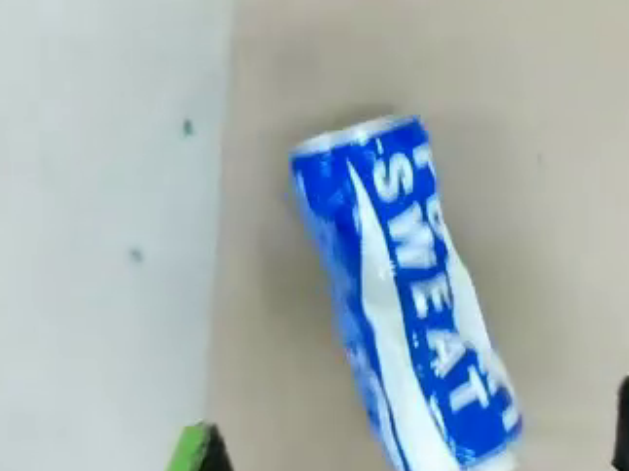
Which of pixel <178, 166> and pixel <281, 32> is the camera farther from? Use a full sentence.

Out of pixel <178, 166> and pixel <281, 32>, the one further from the camera is pixel <178, 166>.

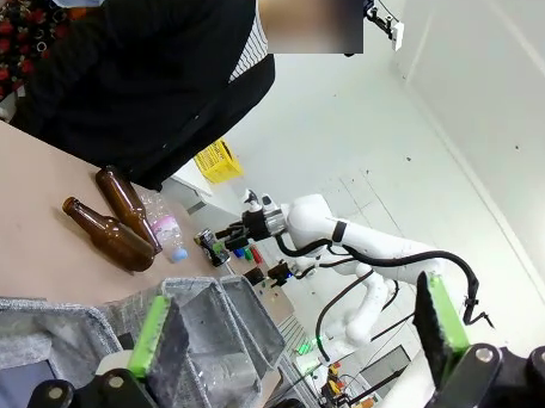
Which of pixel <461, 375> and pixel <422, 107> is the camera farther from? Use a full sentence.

Out of pixel <461, 375> and pixel <422, 107>, the one further from the camera is pixel <422, 107>.

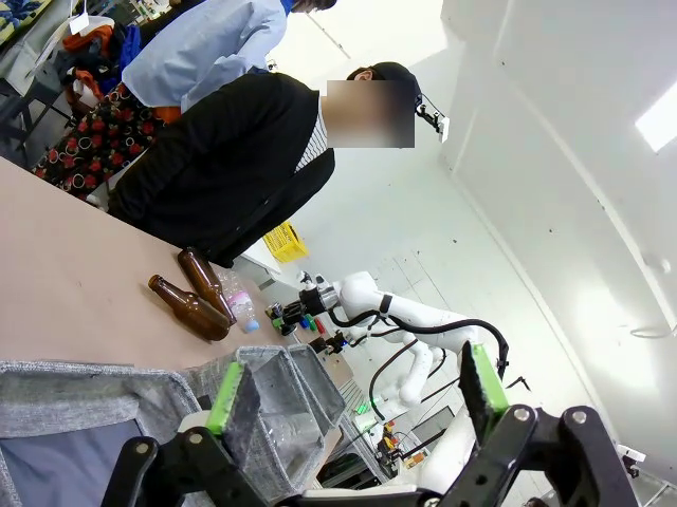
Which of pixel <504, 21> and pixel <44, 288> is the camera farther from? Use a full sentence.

Out of pixel <504, 21> and pixel <44, 288>, the one further from the camera is pixel <504, 21>.

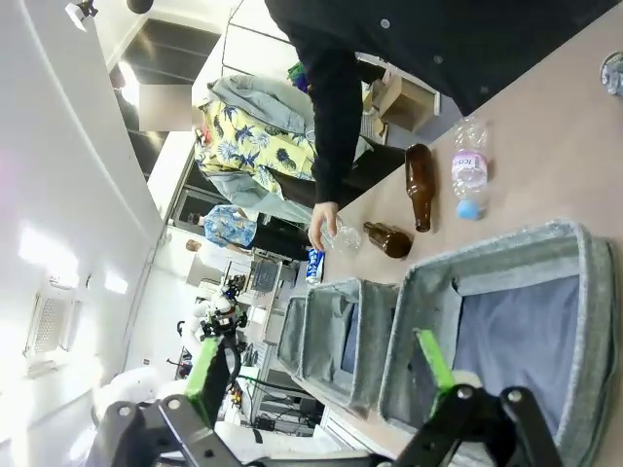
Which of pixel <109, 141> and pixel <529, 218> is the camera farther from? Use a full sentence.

Out of pixel <109, 141> and pixel <529, 218>, the one further from the camera is pixel <109, 141>.

